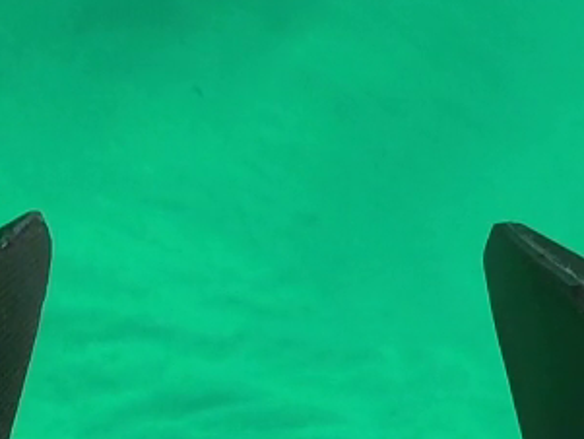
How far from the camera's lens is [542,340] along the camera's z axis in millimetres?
120

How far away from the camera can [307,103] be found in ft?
0.872

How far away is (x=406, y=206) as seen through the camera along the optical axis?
0.306 metres

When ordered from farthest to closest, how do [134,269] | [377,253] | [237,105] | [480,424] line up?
[480,424], [377,253], [134,269], [237,105]

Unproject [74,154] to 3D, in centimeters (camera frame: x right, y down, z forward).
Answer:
(-7.1, -2.1, 24.6)

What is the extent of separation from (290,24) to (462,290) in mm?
154

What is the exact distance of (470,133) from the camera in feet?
0.975

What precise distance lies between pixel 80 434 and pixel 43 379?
3.3 cm

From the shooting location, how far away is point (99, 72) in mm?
235

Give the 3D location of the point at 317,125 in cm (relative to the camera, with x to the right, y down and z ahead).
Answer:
(0.9, -3.4, 27.1)

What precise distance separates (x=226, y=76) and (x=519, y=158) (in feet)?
0.437

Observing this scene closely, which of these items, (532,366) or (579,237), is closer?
(532,366)

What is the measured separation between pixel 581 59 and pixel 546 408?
0.214 m

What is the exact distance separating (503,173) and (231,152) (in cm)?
11.9

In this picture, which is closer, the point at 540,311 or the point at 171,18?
the point at 540,311

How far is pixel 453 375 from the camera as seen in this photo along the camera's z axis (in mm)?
370

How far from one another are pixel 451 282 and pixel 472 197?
4.3cm

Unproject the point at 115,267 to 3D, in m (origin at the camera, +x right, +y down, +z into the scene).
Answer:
(-0.063, 0.016, 0.275)

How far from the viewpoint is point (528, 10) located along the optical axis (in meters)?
0.276

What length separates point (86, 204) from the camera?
0.258 m

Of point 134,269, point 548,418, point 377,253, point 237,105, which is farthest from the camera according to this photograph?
point 377,253

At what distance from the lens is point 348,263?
0.311 meters

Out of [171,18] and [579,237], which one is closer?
[171,18]
